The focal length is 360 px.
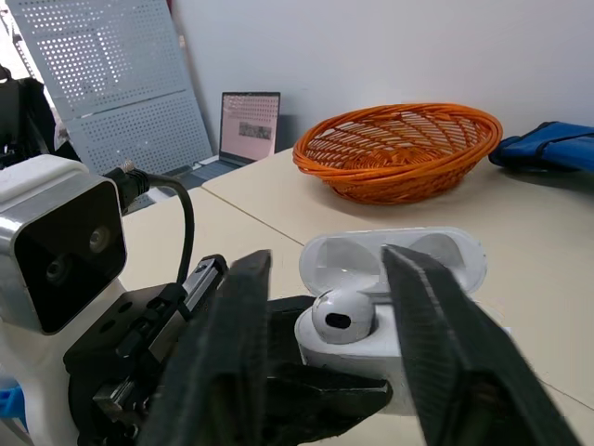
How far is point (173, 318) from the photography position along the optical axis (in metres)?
0.135

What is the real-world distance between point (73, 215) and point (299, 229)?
386 mm

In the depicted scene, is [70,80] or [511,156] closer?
[511,156]

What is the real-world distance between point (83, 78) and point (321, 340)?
1.431 m

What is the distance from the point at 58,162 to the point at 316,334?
4.14 inches

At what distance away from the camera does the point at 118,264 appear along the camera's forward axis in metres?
0.132

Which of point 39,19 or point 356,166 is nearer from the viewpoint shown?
point 356,166

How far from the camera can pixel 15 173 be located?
4.50 inches

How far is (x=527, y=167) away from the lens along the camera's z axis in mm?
503

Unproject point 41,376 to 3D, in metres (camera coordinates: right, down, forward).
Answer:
(-0.087, 0.050, 0.119)

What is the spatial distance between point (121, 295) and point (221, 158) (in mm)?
1052

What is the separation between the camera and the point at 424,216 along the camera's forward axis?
1.534ft

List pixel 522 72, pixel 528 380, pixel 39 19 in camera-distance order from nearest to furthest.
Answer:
pixel 528 380 < pixel 522 72 < pixel 39 19

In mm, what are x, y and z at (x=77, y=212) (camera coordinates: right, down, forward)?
(-70, -4, 112)

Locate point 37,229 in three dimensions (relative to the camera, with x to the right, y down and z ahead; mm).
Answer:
(-74, 1, 100)

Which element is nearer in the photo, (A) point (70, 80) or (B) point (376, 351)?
(B) point (376, 351)

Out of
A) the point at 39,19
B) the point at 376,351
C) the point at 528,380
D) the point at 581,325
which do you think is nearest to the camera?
the point at 528,380

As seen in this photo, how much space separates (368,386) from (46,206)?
108 mm

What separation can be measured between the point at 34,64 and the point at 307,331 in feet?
4.709

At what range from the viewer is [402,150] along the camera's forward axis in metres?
0.630

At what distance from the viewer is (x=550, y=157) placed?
18.14 inches

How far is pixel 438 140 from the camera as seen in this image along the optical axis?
604mm

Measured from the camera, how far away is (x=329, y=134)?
652mm
